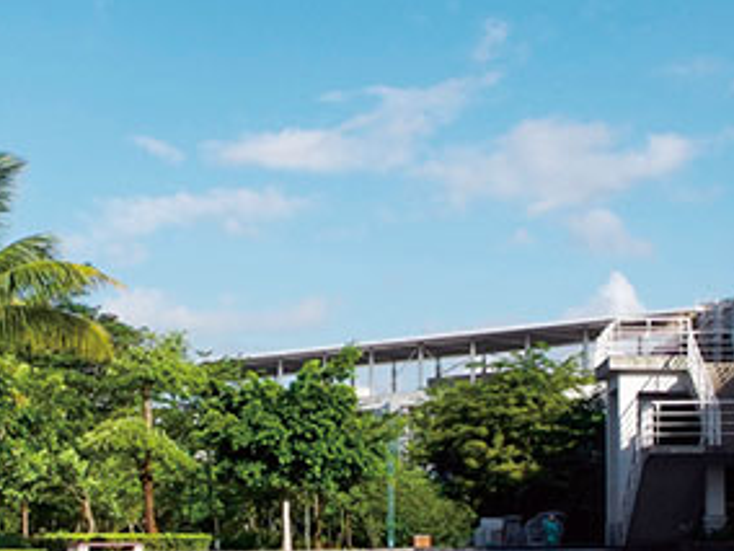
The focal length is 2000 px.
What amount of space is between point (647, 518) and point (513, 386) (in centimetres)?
1519

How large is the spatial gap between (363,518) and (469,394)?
5115mm

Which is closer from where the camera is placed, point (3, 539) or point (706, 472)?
point (706, 472)

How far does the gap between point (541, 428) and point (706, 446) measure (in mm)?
17528

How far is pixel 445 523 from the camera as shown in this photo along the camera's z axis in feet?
198

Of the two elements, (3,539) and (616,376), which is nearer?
(616,376)

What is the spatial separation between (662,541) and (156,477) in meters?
16.2

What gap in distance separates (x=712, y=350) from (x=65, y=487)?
58.1 ft

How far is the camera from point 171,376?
170 feet

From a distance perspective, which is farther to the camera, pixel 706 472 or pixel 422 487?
pixel 422 487

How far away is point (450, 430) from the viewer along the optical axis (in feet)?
177

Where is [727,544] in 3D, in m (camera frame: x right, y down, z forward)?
(6.45, 4.81, 36.17)

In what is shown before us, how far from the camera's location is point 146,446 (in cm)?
4689

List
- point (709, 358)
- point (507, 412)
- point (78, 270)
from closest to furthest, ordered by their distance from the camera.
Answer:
point (78, 270) < point (709, 358) < point (507, 412)

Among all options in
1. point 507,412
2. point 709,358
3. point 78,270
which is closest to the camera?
point 78,270

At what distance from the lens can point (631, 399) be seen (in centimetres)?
3942

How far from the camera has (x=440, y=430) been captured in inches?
2143

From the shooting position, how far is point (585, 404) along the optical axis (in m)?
55.1

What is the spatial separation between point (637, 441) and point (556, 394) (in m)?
15.0

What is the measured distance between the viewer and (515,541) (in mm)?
50278

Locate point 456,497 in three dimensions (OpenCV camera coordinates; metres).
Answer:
(2.40, 5.99, 54.12)

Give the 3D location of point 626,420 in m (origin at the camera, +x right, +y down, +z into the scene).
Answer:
(5.08, 2.83, 39.42)

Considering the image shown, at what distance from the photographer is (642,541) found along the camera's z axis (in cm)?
3932
